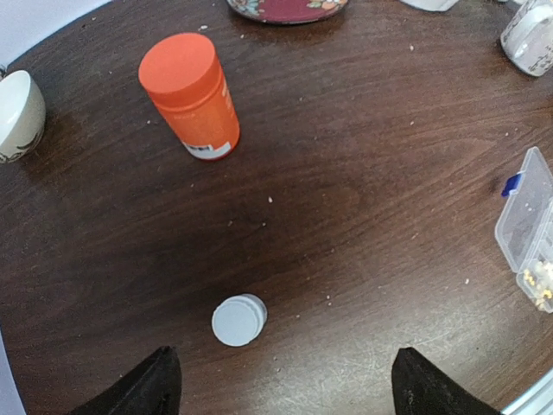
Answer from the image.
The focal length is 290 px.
Would the hand remain short of the orange-labelled bottle following a 9 cm forward move along its axis?
Yep

Where do I need to move, side to side and up and down, to be pointing at the orange-labelled bottle, in centimeters? Digits only. Count left and up as positive.
[+6.4, +10.0]

